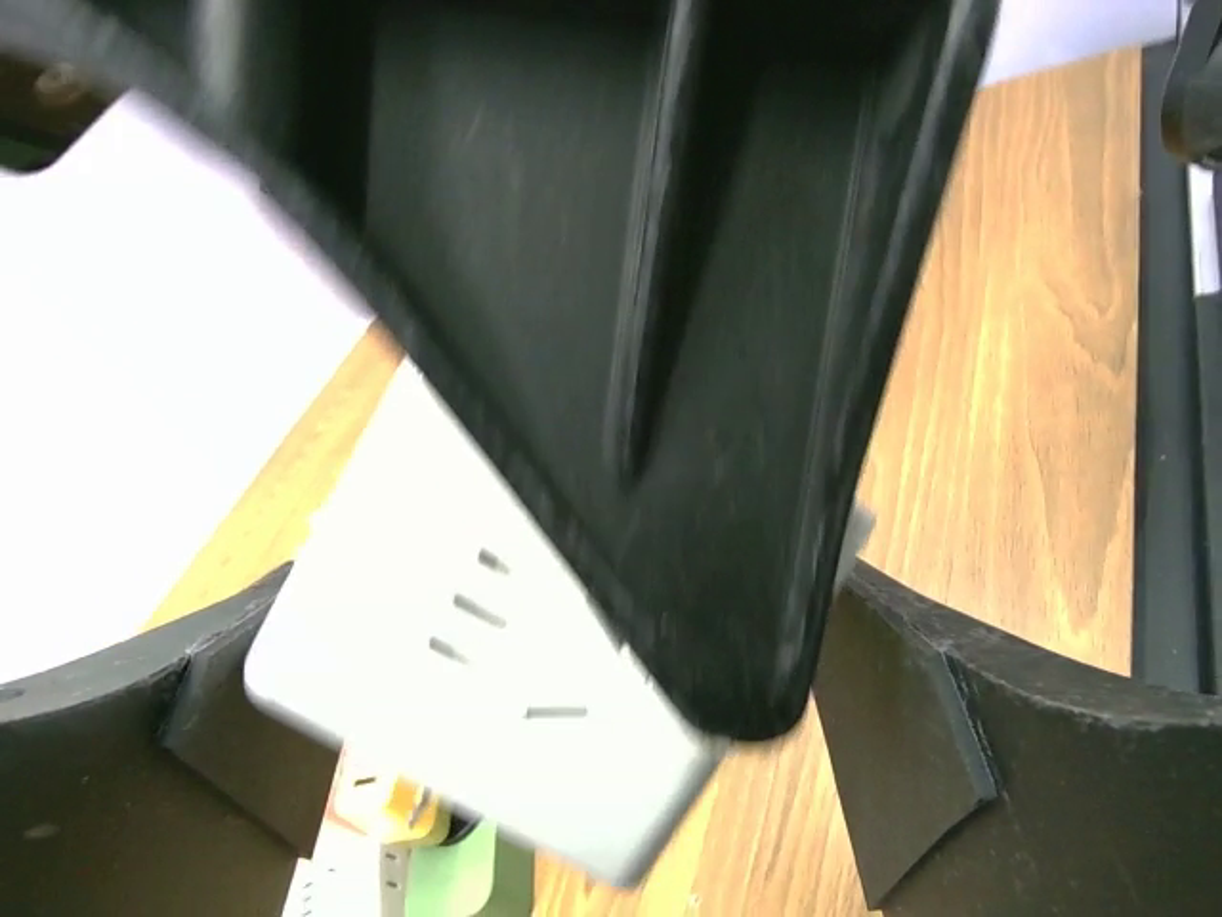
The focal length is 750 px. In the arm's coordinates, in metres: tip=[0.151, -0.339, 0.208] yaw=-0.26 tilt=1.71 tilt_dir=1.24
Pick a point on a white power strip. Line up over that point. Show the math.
White power strip: at (430, 639)
Spot straight below the gripper: (859, 870)
Offset right in the picture ≈ 0.004 m
Offset up in the picture ≈ -0.047 m (measured parallel to the ground, though from here the point appears above the landing spot)
Picture right, in the arm's axes = (cos(yaw), sin(yaw)) = (cos(-0.26), sin(-0.26)) = (0.966, -0.257)
Picture up, in the arm's axes = (-sin(yaw), cos(yaw)) = (0.257, 0.966)
Move = offset right * picture right + offset up * picture up = 0.004 * (0.966, -0.257) + (-0.047) * (0.257, 0.966) = (-0.008, -0.046) m
New position = tip + move = (0.151, -0.339) + (-0.008, -0.046) = (0.143, -0.385) m
Length of the move = sqrt((-0.008)^2 + (-0.046)^2) = 0.047 m
Lined up before the move (within 0.02 m)? 0.047 >= 0.02, so no
